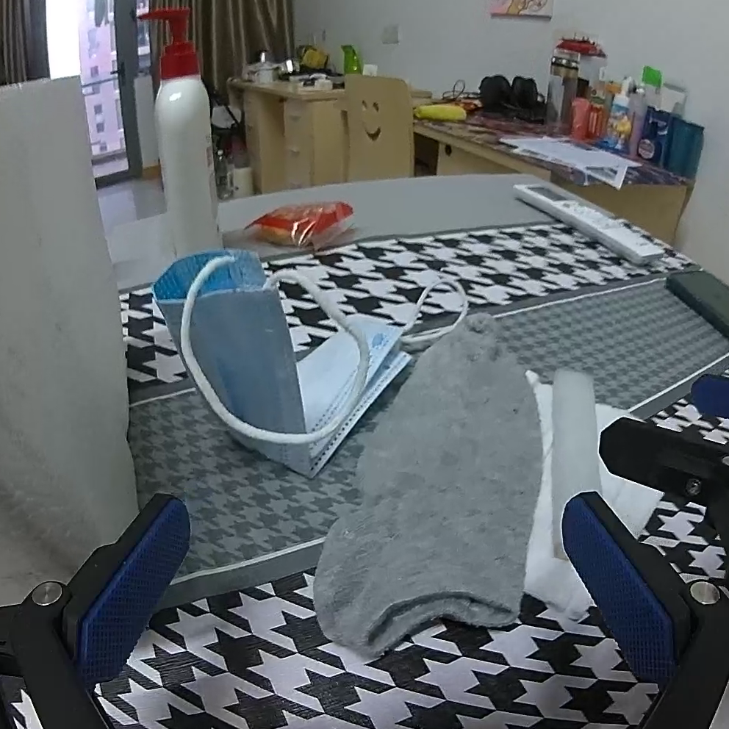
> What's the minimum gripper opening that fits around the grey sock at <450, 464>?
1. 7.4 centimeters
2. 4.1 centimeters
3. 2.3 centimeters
1
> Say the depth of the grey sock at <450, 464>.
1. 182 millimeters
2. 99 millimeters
1
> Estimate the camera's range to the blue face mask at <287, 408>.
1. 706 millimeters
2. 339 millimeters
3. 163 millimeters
3
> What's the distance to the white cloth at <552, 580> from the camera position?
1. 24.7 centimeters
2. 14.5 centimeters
2
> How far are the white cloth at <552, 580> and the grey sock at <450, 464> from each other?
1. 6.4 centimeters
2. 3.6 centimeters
1
